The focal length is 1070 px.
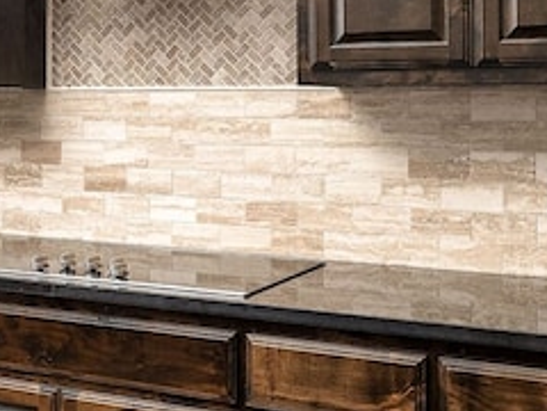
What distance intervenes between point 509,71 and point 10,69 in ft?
4.88

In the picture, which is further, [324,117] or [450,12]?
[324,117]

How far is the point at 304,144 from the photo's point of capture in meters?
3.00

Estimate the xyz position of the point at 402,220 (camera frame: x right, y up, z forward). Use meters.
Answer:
(0.33, -0.04, 2.92)

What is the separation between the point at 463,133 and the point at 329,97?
0.37 m

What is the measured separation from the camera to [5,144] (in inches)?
134

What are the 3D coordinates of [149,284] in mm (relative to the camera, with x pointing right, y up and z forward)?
(-291, -184, 2516)

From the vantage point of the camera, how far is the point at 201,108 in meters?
3.12

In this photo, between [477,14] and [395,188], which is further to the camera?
[395,188]

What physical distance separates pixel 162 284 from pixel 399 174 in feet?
2.48

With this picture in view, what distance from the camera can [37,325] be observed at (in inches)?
101

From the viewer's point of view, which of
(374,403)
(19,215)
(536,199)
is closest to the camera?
(374,403)

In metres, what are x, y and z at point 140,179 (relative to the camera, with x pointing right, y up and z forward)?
(-0.40, 0.08, 3.22)

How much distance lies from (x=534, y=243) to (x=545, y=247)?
28 mm

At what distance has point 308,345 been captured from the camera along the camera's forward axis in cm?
231

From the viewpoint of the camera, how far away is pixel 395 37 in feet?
8.27

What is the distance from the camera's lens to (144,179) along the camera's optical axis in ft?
10.5

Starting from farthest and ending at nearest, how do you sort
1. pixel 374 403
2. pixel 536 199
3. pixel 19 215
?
pixel 19 215 → pixel 536 199 → pixel 374 403

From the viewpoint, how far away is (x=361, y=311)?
228 centimetres

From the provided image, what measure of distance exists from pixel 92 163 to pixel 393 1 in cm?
119

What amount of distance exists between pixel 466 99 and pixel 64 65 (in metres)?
1.24

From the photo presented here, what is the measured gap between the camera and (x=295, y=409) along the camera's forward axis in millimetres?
2333
